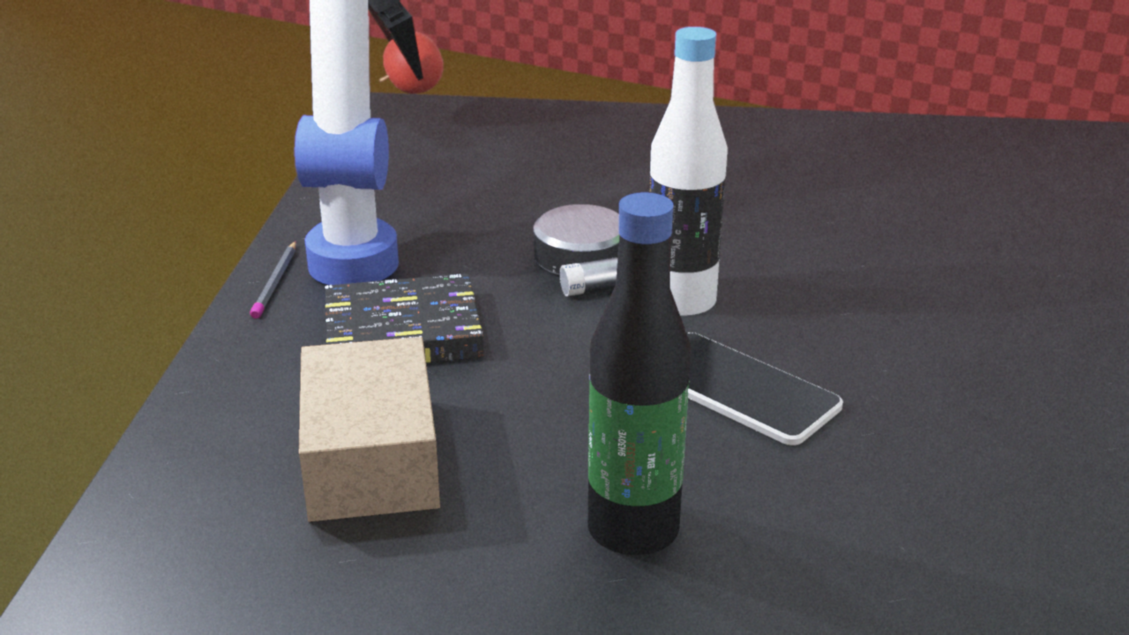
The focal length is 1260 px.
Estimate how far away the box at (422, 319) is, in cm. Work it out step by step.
Real size ≈ 11.9 cm
Edge pixels: (326, 327), (477, 315)
Size in the image = √((477 - 326)² + (327 - 315)²) = 151 px
Depth = focal length · real size / size in the image = 1260 · 11.9 / 151 = 99.3 cm
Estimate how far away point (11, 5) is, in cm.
477.6
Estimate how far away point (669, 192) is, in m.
0.998
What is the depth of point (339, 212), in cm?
106.5
